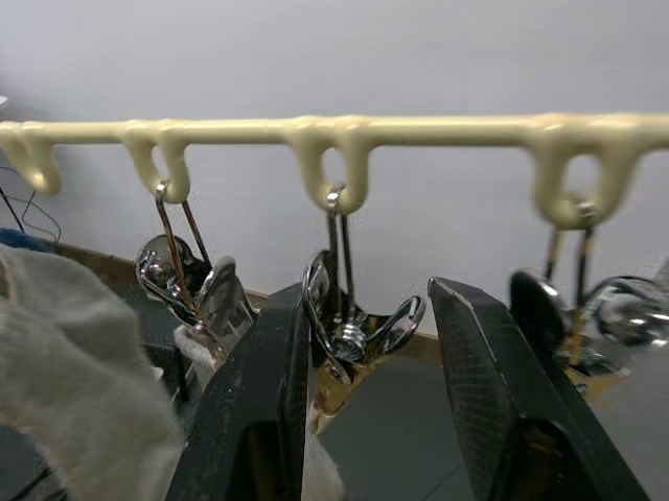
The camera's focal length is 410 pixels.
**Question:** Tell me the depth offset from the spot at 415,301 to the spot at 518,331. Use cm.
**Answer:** around -3.3 cm

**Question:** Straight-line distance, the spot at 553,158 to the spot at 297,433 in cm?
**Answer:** around 7.1 cm

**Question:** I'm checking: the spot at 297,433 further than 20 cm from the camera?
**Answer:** no

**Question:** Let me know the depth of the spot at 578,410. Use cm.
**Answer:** around 6.2 cm

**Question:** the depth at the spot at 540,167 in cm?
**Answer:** around 8.4 cm

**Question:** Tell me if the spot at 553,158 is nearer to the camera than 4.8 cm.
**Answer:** no

